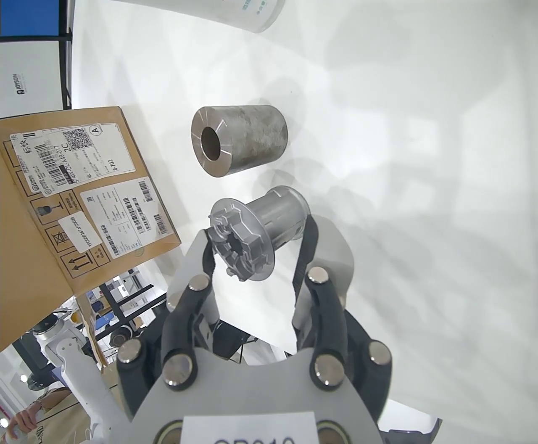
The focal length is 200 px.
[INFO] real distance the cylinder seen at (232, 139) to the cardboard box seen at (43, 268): 28.1 centimetres.
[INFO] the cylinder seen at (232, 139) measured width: 3.6 centimetres.
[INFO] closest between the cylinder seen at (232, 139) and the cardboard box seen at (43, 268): The cylinder.
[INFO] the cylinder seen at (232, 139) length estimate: 6.0 centimetres.
